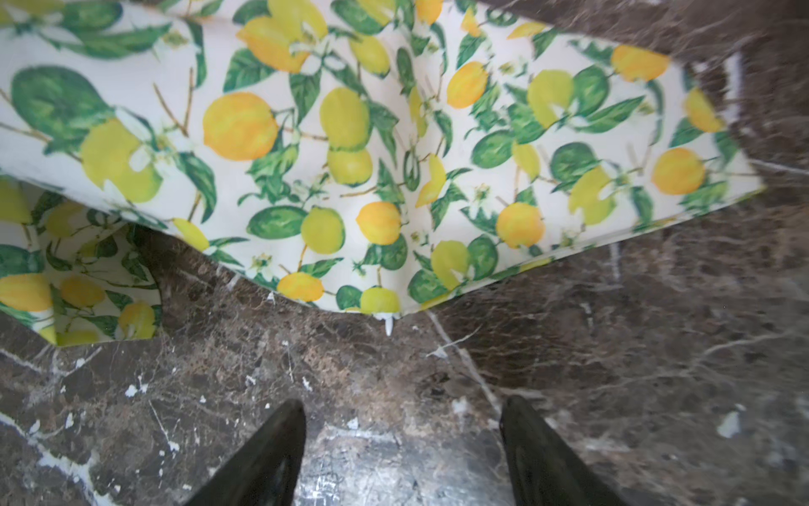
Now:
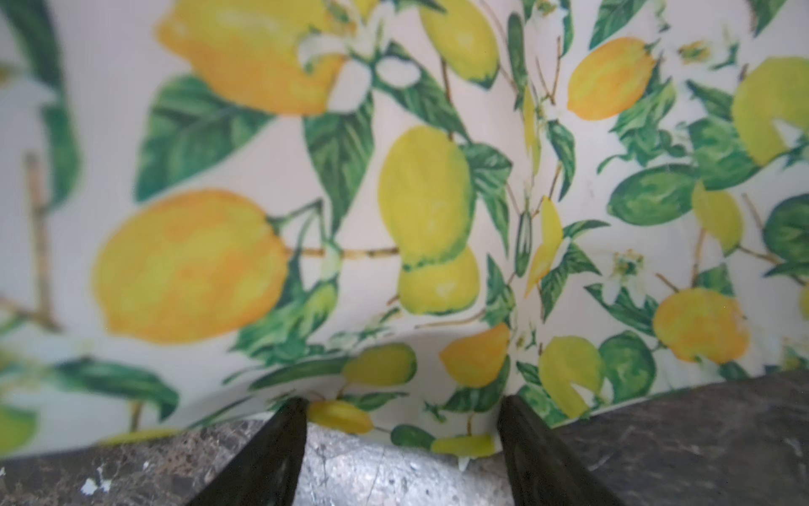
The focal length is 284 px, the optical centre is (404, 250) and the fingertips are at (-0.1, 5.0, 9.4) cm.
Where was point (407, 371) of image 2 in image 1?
[340, 238]
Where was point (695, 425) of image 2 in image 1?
[531, 301]
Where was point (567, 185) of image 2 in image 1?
[448, 148]
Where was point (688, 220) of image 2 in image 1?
[510, 162]
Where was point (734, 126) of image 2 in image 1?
[530, 107]
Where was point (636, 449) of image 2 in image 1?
[496, 320]
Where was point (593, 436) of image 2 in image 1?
[471, 315]
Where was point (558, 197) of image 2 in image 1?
[442, 155]
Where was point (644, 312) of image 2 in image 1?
[491, 221]
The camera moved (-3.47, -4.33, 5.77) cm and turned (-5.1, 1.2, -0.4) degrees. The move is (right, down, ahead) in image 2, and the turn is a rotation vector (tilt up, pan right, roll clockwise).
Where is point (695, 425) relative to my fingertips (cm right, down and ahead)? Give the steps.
In image 1: (531, 301)
Lens distortion: small
With the camera's turn undone = (531, 301) rotated by (5.1, -1.2, 0.4) degrees = (522, 276)
Disparity in x = 522 - 695 = -173 px
Pixels from centre = 522 - 404 = 118 px
Depth = (focal length * move right - pixels from centre * move ahead) / disparity = (284 * (-3.47) - 118 * 5.77) / (-173) = (-985.48 - 680.86) / (-173) = -1666.34 / (-173) = 9.6 cm
Right of the camera: about 9.8 cm
Down from the camera: about 5.6 cm
Offset = (right, down, depth) - fingertips = (9.8, 5.6, 9.6) - (-0.1, 5.0, 9.4) = (9.9, 0.6, 0.2) cm
Is that point where the fingertips would close? no
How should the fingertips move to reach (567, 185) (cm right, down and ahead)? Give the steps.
In image 1: (448, 148)
Lens distortion: small
With the camera's turn undone = (448, 148) rotated by (5.1, -1.2, 0.4) degrees = (444, 119)
Disparity in x = 444 - 567 = -123 px
Pixels from centre = 444 - 404 = 40 px
Depth = (focal length * move right - pixels from centre * move ahead) / disparity = (284 * (-3.47) - 40 * 5.77) / (-123) = (-985.48 - 230.8) / (-123) = -1216.28 / (-123) = 9.9 cm
Right of the camera: about 5.7 cm
Down from the camera: about -2.1 cm
Offset = (right, down, depth) - fingertips = (5.7, -2.1, 9.9) - (-0.1, 5.0, 9.4) = (5.8, -7.1, 0.5) cm
Is that point where the fingertips would close? no
